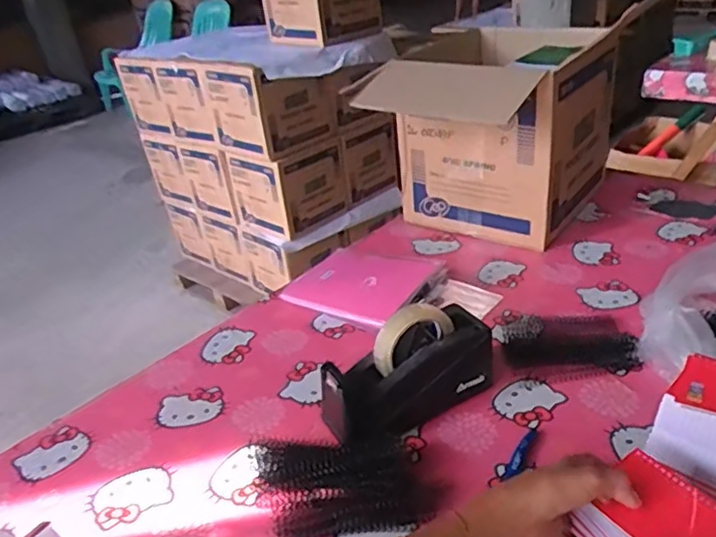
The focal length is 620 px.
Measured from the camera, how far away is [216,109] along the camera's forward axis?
2455 millimetres

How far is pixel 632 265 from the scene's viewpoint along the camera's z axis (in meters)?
0.985

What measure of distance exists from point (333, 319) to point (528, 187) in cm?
39.3

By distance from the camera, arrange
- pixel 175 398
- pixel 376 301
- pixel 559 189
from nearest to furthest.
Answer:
pixel 175 398
pixel 376 301
pixel 559 189

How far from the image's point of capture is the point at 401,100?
3.522 feet

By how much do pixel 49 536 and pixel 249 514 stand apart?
21.0 centimetres

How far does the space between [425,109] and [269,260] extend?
4.876 ft

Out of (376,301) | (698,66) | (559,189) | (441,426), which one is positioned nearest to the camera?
(441,426)

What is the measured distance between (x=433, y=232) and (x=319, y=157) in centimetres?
135.8

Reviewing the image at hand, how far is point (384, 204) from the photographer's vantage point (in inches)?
106.18

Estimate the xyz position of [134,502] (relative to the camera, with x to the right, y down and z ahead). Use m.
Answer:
(-0.243, 0.255, 0.674)

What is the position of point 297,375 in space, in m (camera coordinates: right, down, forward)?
(-0.081, 0.146, 0.840)

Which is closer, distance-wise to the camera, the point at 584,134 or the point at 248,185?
the point at 584,134

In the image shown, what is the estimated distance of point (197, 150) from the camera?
2.541 metres

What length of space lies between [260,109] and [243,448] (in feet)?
5.474

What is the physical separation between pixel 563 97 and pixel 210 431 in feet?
2.366

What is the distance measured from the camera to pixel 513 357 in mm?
813

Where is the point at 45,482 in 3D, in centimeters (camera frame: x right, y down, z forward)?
(-35.9, 24.7, 72.1)

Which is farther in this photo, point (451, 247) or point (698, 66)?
point (698, 66)

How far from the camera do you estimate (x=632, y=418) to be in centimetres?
68.8

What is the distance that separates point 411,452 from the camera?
0.676 meters

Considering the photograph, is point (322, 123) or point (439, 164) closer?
point (439, 164)

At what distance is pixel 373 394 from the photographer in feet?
2.261
